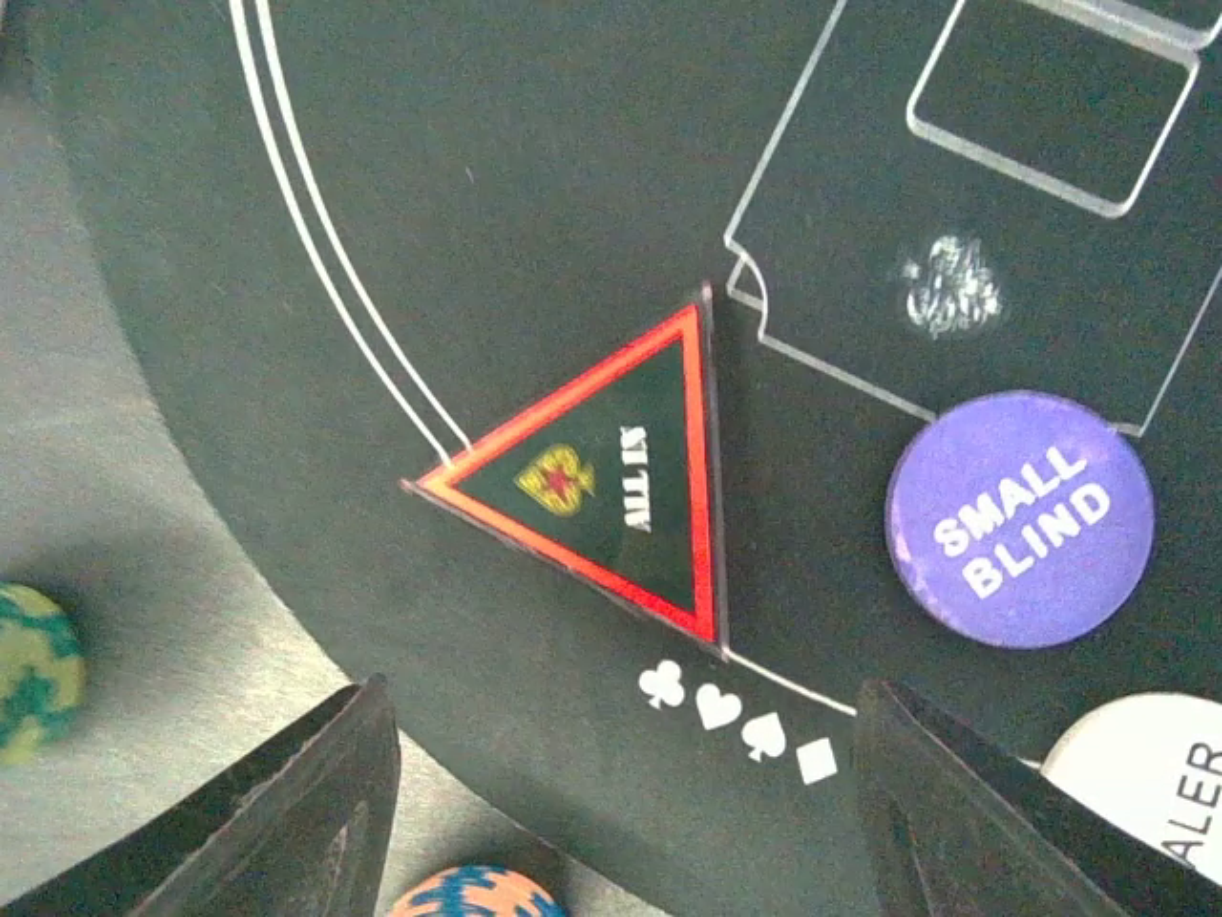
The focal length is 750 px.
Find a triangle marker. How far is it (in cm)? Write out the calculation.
Position in the image: (596, 478)
Edge pixels: (556, 391), (715, 643)
Size in pixels = sqrt((715 - 556)**2 + (643 - 391)**2) = 298 px
Actual size ~ 5.8 cm
Distance = focal length * actual size / size in pixels = 750 * 5.8 / 298 = 14.6 cm
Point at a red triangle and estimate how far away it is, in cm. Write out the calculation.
Position in the image: (684, 329)
Edge pixels: (555, 392), (712, 643)
Size in pixels = sqrt((712 - 555)**2 + (643 - 392)**2) = 296 px
Actual size ~ 5.8 cm
Distance = focal length * actual size / size in pixels = 750 * 5.8 / 296 = 14.7 cm
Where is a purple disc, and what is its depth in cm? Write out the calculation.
Position in the image: (1020, 501)
Edge pixels: (886, 519), (1152, 519)
Size in pixels = 1152 - 886 = 266 px
Actual size ~ 4.7 cm
Distance = focal length * actual size / size in pixels = 750 * 4.7 / 266 = 13.3 cm
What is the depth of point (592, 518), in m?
0.15
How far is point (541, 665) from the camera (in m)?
0.15
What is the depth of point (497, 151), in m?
0.15
